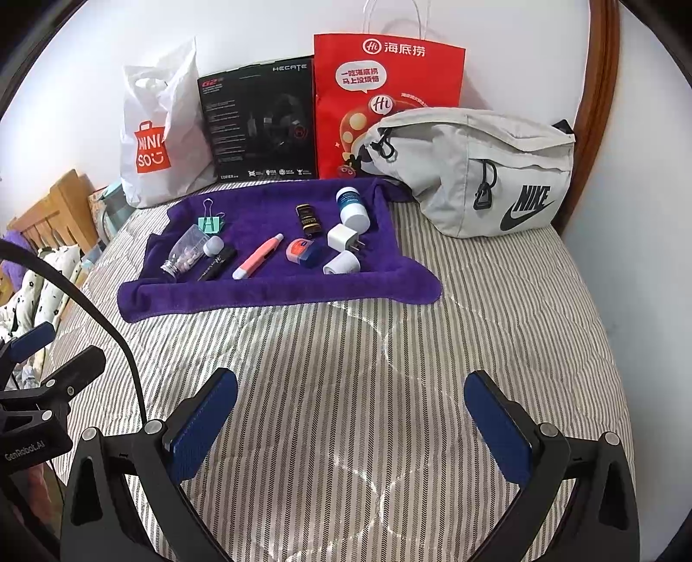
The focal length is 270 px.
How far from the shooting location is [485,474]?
0.566ft

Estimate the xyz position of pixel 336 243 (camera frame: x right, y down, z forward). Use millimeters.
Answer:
(-18, -62, 317)

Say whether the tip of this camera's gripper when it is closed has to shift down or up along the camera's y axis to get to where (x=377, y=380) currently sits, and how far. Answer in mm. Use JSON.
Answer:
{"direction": "down", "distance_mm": 42}

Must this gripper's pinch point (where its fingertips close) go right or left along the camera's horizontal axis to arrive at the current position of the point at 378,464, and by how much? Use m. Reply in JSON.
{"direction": "right", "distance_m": 0.021}

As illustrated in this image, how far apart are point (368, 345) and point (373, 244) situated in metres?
0.14

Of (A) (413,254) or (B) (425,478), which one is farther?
(A) (413,254)

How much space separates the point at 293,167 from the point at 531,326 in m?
0.46

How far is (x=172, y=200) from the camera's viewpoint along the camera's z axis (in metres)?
0.44

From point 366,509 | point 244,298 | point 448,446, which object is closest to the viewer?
point 366,509

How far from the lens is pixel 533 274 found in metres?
0.32

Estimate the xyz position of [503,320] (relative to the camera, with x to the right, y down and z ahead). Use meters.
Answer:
(0.177, 0.031, 0.273)

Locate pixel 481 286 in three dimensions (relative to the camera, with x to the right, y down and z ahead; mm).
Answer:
(162, -10, 305)

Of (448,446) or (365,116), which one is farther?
(365,116)

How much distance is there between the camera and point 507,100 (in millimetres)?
358

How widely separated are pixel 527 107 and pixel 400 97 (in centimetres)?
31.0

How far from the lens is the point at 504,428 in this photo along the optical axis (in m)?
0.07

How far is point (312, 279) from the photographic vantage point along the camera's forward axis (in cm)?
26.2

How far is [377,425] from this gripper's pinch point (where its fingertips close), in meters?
0.11

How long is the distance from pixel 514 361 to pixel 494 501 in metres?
0.15

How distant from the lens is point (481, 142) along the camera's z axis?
26.3cm

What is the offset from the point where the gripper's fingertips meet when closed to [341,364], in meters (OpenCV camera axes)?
(-0.011, 0.029, 0.115)

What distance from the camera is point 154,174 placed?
36.2 centimetres

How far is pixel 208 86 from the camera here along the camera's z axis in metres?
0.30

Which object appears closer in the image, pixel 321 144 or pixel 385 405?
pixel 385 405

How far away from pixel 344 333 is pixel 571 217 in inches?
24.50

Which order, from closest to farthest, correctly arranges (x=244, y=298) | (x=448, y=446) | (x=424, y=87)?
(x=448, y=446) → (x=244, y=298) → (x=424, y=87)

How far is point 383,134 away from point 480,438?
37.5 cm
